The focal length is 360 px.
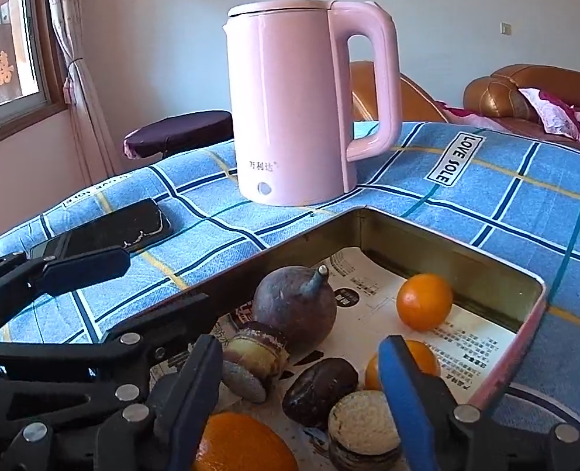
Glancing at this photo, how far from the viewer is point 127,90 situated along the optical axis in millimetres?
2004

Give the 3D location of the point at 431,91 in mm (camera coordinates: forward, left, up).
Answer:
(2187, -959, 997)

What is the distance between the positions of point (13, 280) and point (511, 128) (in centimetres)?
216.9

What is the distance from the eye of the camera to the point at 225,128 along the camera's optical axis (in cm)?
175.7

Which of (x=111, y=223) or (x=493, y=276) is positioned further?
(x=111, y=223)

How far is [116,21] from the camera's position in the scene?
1.773 meters

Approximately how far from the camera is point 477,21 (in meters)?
1.949

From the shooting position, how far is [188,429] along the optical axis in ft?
0.239

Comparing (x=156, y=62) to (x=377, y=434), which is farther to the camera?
(x=156, y=62)

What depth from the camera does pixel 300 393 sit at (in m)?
0.147

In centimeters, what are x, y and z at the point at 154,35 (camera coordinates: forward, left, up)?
(186.6, 84.2, 124.4)

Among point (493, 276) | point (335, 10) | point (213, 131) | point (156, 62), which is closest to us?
point (493, 276)

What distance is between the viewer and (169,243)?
0.338 m

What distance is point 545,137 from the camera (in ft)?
5.106

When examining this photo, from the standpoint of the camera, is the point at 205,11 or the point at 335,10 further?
the point at 205,11

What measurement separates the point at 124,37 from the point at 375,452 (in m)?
2.430

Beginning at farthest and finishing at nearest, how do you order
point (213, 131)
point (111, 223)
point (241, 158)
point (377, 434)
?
point (213, 131) → point (241, 158) → point (111, 223) → point (377, 434)

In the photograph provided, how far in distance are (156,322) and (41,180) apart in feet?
6.184

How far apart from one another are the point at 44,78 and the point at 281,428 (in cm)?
220.1

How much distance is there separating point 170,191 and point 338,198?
7.77 inches

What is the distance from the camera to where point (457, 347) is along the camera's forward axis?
0.187 m

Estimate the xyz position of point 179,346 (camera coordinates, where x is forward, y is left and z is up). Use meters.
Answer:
(0.125, 0.041, -0.041)

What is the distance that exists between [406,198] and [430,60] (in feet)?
7.354
